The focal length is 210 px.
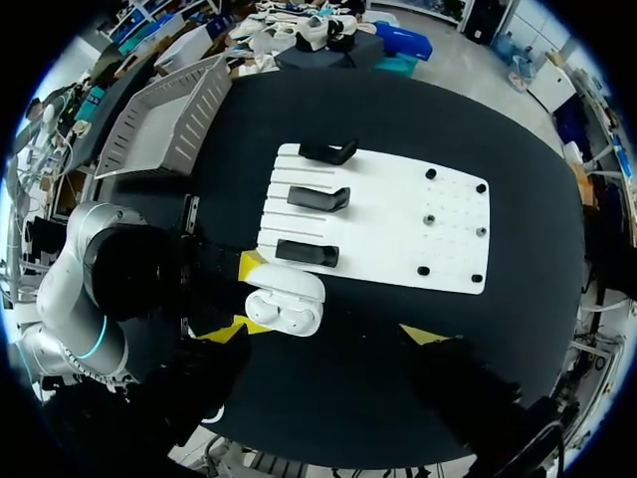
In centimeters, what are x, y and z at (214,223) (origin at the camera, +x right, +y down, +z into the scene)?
(-15.4, -3.8, 26.9)

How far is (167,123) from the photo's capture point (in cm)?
30.7

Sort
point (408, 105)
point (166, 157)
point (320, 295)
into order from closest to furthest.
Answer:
point (320, 295) < point (166, 157) < point (408, 105)

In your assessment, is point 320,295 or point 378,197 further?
point 378,197

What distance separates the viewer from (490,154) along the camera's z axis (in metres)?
0.227

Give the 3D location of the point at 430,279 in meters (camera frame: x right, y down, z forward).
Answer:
(0.127, 0.035, 0.224)

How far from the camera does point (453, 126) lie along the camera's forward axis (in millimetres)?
237

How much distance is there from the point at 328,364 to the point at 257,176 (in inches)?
10.53

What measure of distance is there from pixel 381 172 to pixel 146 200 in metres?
0.420

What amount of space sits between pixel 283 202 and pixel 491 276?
29.7cm

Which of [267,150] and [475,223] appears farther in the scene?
[267,150]

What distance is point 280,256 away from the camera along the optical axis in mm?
221

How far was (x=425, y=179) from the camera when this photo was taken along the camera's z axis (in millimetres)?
231

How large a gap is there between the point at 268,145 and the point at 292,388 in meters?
0.345

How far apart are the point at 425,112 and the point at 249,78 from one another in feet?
1.080

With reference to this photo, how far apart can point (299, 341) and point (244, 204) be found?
0.193m

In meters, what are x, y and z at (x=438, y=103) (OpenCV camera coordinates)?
(0.189, -0.241, 0.242)

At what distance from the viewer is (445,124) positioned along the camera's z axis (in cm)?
23.9

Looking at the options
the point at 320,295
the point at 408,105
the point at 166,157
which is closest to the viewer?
the point at 320,295

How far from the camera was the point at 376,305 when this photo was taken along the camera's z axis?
0.238 m

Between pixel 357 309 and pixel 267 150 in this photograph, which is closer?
pixel 357 309

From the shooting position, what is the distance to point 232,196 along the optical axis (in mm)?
268

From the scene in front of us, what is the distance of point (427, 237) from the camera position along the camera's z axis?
0.744ft
